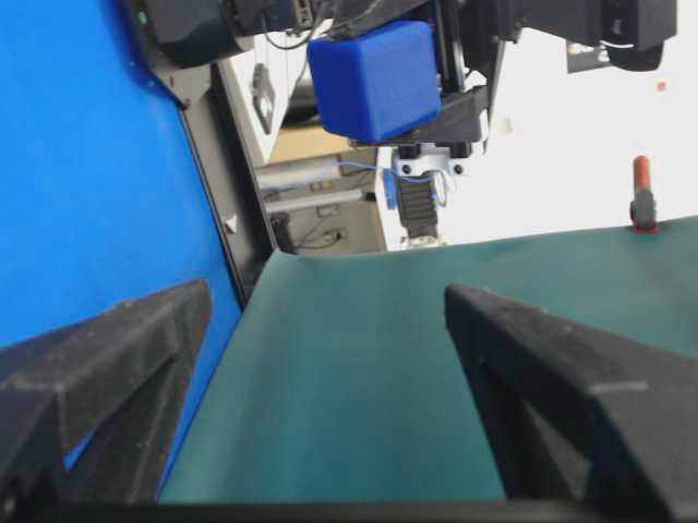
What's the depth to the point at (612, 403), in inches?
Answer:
3.6
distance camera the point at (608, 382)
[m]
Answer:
0.094
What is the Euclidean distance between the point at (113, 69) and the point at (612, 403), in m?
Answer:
0.633
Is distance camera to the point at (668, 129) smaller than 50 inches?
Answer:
no
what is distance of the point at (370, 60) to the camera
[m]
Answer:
0.276
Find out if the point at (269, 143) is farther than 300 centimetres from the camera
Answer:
no
